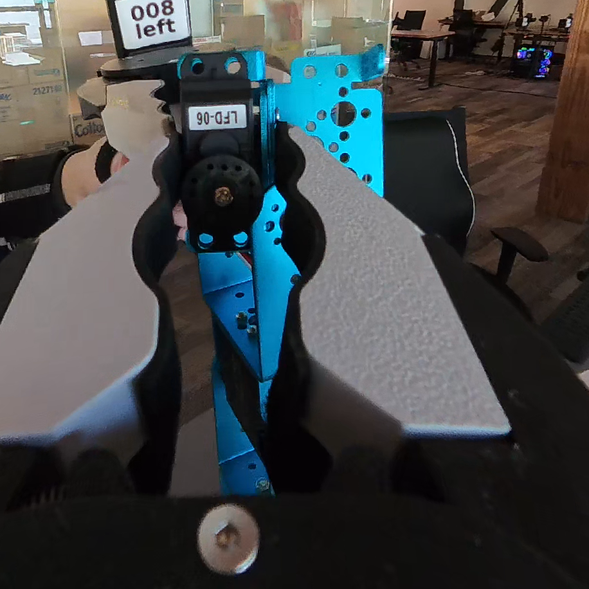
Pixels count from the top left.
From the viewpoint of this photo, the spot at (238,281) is 19.1 cm away.
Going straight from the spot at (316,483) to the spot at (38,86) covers 247.7 cm.
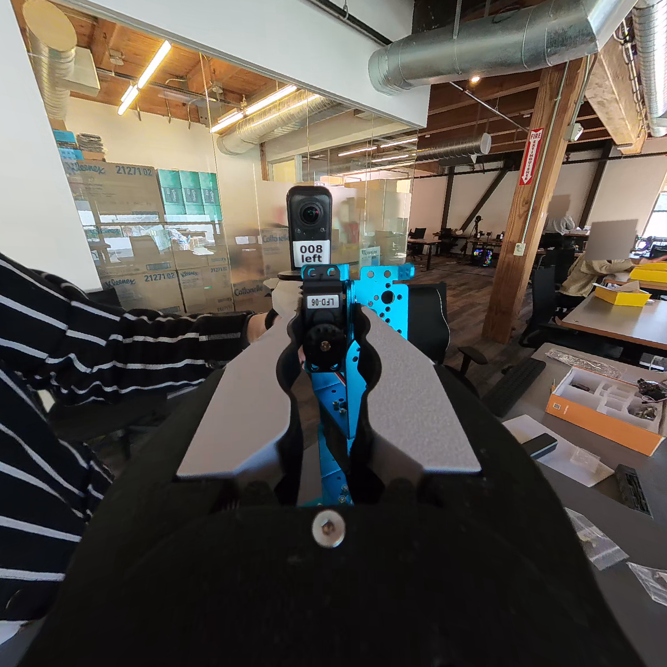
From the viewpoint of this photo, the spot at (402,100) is 310.2 cm away.
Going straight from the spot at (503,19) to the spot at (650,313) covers 231.6 cm.
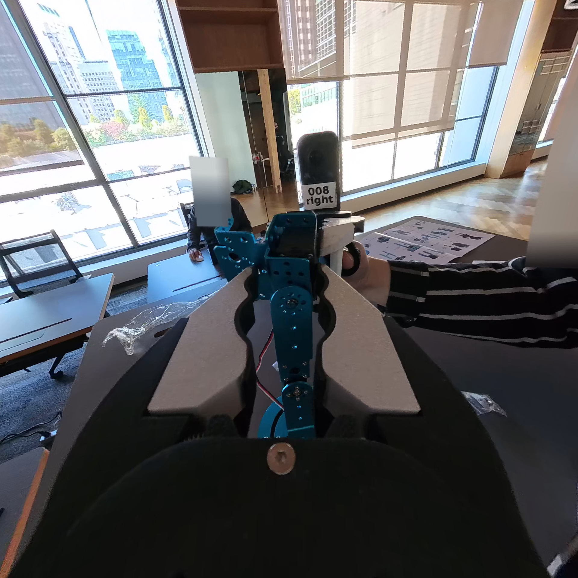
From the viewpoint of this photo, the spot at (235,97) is 250.4 cm away.
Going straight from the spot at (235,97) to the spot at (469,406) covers 321.7 cm.
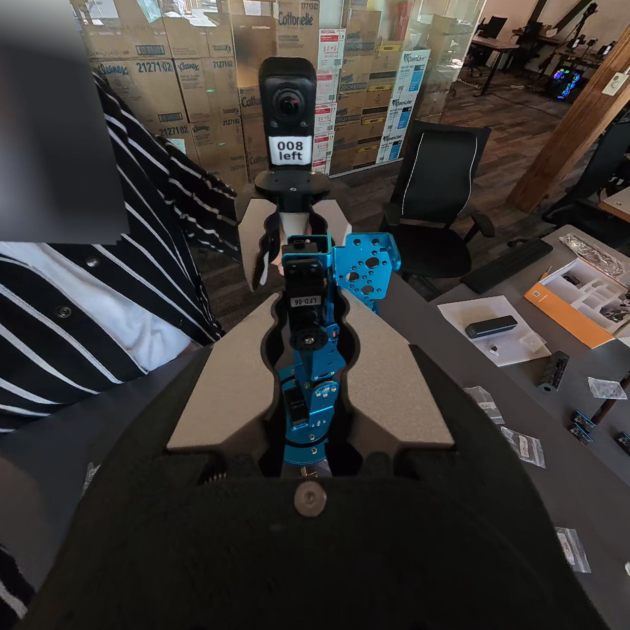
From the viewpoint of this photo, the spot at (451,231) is 175.9 cm away.
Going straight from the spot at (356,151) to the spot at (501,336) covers 279.7 cm.
